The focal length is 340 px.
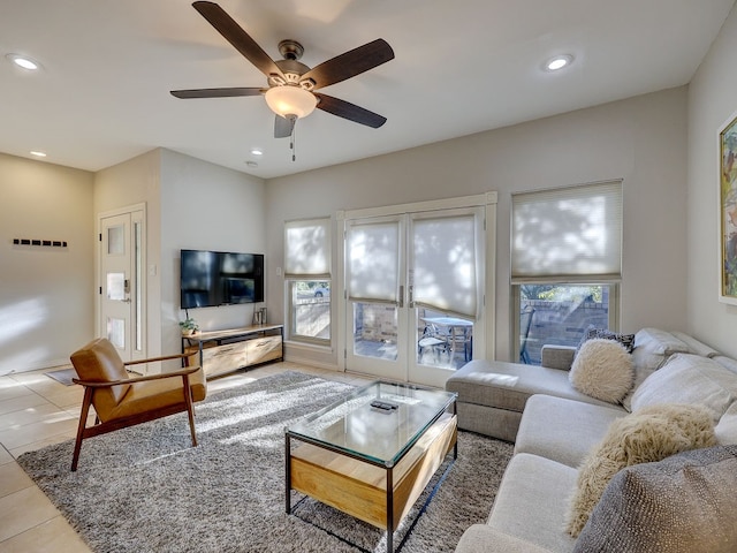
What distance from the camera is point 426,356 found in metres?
3.91

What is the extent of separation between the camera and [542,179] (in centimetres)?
321

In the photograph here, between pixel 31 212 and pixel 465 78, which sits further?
pixel 31 212

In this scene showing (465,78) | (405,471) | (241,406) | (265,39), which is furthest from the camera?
(241,406)

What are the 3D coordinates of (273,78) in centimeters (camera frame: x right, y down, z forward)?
(-57, -119, 206)

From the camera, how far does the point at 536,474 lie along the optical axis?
55.8 inches

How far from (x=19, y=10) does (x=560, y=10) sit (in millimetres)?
3041

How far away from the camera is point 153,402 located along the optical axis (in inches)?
95.5

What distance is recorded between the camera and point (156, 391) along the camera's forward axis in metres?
2.50

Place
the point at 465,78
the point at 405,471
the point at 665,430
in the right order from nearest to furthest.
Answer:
1. the point at 665,430
2. the point at 405,471
3. the point at 465,78

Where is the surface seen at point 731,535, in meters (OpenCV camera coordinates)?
(0.73, 0.52, 0.68)

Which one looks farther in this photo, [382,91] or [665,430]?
[382,91]

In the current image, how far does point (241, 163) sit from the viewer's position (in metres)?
4.49

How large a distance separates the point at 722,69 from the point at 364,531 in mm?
3366

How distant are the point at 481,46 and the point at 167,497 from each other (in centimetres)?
335

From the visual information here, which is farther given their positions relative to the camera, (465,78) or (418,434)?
(465,78)

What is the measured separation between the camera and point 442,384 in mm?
3799

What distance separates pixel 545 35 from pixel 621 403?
2375 mm

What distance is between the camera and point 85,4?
73.9 inches

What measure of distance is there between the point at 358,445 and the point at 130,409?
5.46ft

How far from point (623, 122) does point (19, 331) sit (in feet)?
23.1

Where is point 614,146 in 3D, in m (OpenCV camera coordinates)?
(2.10, -1.11, 2.92)

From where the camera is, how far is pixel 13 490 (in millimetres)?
2025
